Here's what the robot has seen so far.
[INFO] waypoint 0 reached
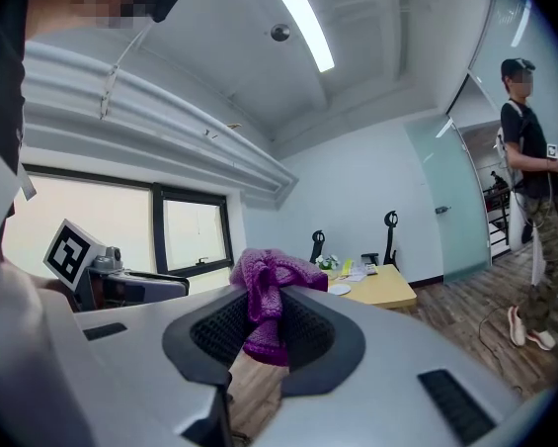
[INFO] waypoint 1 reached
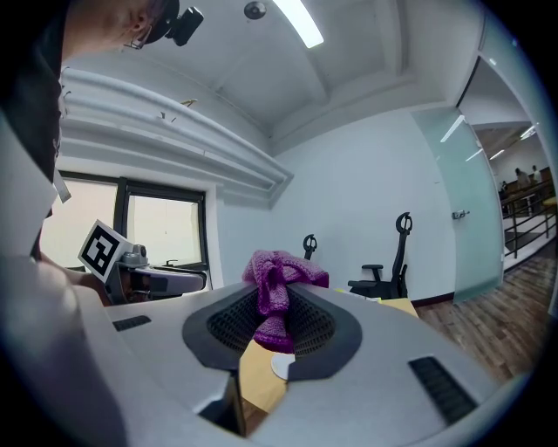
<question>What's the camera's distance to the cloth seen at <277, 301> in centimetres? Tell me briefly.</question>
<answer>Approximately 8.8 cm.</answer>
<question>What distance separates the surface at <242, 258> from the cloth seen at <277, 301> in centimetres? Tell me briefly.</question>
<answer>I get 158.0 cm.</answer>
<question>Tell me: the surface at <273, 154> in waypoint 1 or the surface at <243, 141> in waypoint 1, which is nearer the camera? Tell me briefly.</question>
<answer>The nearer one is the surface at <243, 141> in waypoint 1.</answer>
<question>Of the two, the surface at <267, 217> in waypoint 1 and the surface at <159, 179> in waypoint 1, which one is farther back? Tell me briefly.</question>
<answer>The surface at <267, 217> in waypoint 1 is deeper.</answer>
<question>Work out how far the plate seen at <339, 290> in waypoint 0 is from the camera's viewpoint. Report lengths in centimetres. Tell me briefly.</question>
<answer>85.8 cm, roughly.</answer>
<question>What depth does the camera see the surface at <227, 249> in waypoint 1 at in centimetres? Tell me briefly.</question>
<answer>Somewhere near 140.8 cm.</answer>
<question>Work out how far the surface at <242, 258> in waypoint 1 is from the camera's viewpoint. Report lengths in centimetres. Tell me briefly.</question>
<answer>The camera is 155.8 cm from the surface at <242, 258> in waypoint 1.</answer>
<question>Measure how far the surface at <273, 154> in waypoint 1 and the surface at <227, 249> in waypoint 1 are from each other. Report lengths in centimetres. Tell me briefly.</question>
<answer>That's roughly 182.6 cm.</answer>
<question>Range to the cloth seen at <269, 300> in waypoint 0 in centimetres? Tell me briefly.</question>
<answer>Looks like 9.2 cm.</answer>
